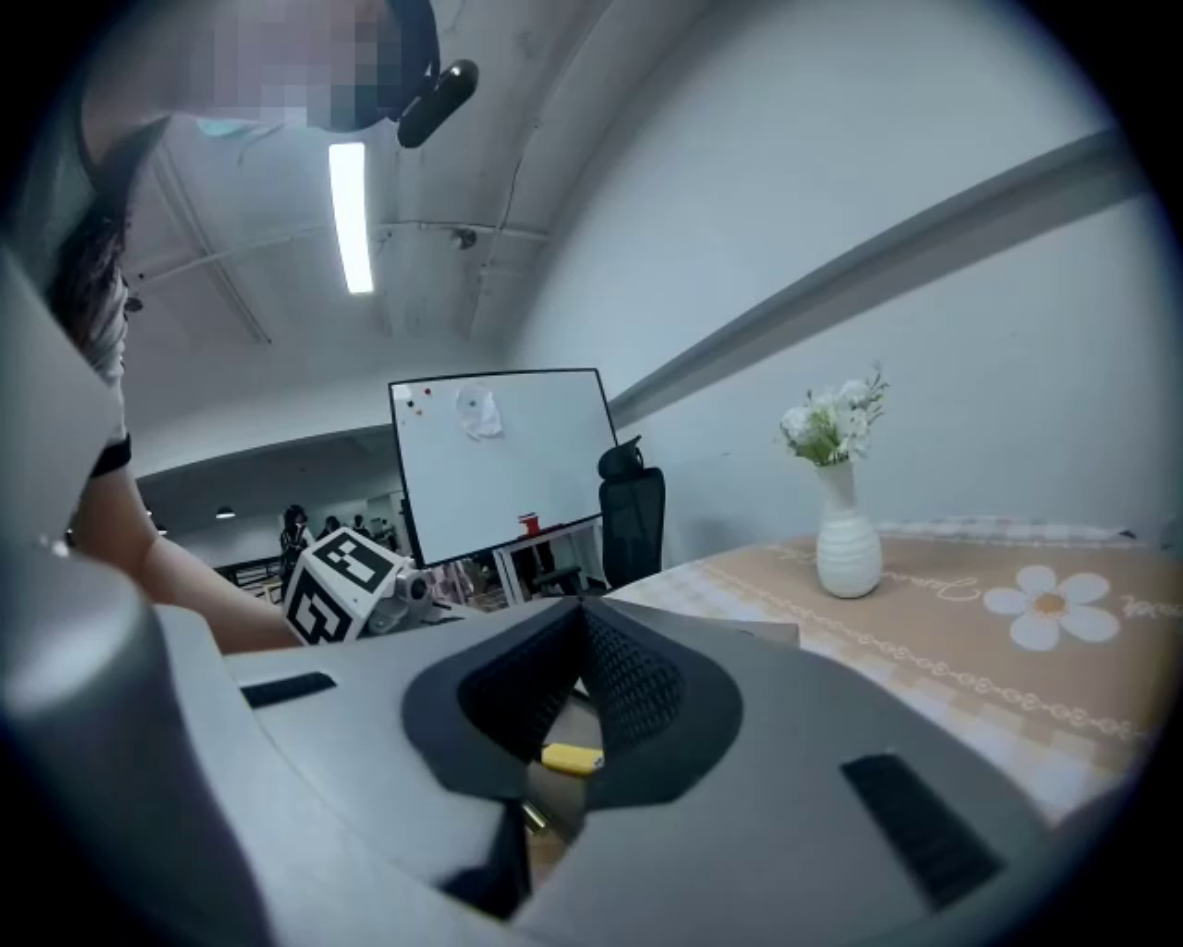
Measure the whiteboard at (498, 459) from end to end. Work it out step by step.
Actual size ≈ 116.3 cm
Edge pixels: (401, 476), (615, 440)
Size in pixels = sqrt((615 - 401)^2 + (476 - 440)^2) = 217 px
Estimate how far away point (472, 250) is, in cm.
200.8
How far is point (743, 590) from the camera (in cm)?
45.8
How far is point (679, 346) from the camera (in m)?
1.197
